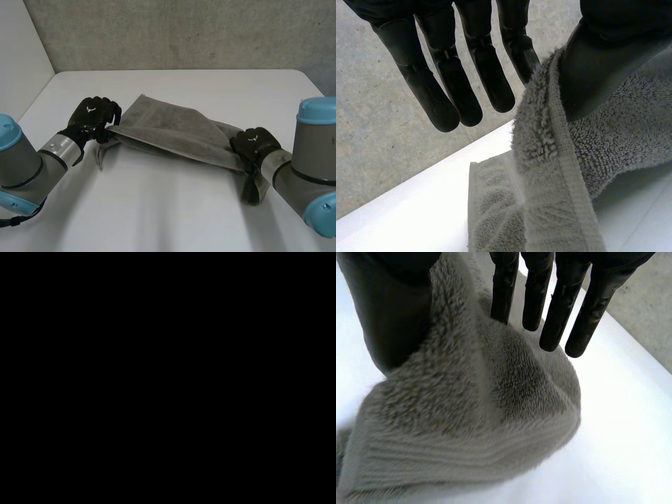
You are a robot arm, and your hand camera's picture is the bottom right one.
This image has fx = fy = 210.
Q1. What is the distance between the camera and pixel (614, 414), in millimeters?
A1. Close to 306 millimeters.

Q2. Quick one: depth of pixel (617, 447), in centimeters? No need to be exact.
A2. Close to 26 centimeters.

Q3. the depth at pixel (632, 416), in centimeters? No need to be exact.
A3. Its depth is about 33 centimeters.

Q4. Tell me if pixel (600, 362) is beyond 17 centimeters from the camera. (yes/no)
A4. Yes

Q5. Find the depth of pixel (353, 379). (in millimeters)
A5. That's 191 millimeters.

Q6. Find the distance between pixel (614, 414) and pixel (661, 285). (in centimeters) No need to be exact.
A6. Roughly 44 centimeters.

